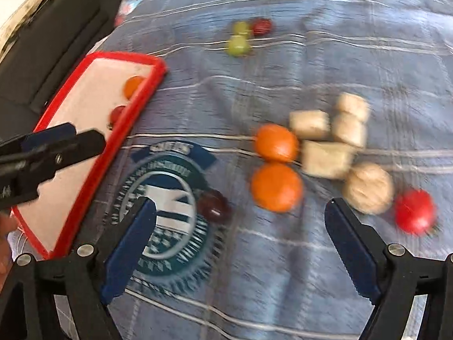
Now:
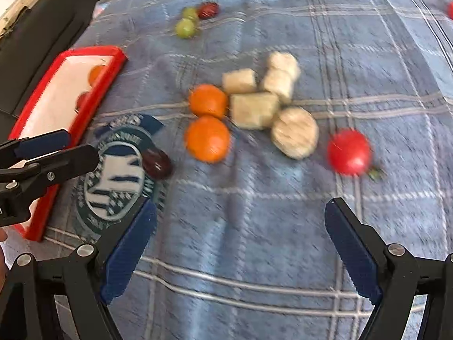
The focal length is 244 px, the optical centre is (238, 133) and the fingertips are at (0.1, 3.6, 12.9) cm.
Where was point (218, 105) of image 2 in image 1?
[288, 150]
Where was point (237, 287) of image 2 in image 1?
[296, 335]
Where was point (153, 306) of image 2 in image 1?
out of view
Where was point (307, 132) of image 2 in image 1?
[382, 191]
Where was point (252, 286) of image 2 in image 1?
[311, 334]
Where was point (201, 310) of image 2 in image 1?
out of view
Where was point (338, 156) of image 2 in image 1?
[405, 215]
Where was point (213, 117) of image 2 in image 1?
[284, 164]
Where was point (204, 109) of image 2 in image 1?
[274, 154]
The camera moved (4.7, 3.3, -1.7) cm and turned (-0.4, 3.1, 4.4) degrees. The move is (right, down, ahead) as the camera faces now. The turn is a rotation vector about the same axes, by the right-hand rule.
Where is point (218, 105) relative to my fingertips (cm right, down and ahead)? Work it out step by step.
Same point in image 1: (288, 150)
Lens distortion: small
Corrected for the turn = (288, 150) rotated by (0.4, -3.1, -4.4) degrees = (275, 145)
Disparity in x = 275 - 218 = 57 px
Pixels from centre = 275 - 238 = 37 px
Depth = (focal length * move right - pixels from centre * move ahead) / disparity = (244 * 4.7 - 37 * (-1.7)) / 57 = (1146.8 - (-62.9)) / 57 = 1209.7 / 57 = 21.2 cm
Right of the camera = (x - centre x) * depth / focal length = (218 - 238) * 21.2 / 244 = -1.7 cm
Down from the camera = (y - centre y) * depth / focal length = (105 - 133) * 21.2 / 244 = -2.4 cm
From the fingertips = (right, down, depth) - fingertips = (-1.7, -2.4, 21.2) - (0.1, 3.6, 12.9) = (-1.8, -6.0, 8.3) cm
Would the fingertips close on that exact spot? no
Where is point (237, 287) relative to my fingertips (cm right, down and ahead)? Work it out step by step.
Same point in image 1: (296, 335)
Lens distortion: too large to triangulate
Estimated depth ~ 14.8 cm
Right of the camera ~ -0.1 cm
Down from the camera ~ 10.9 cm
From the fingertips = (right, down, depth) - fingertips = (-0.1, 10.9, 14.8) - (0.1, 3.6, 12.9) = (-0.2, 7.3, 1.9) cm
Would the fingertips close on that exact spot? no
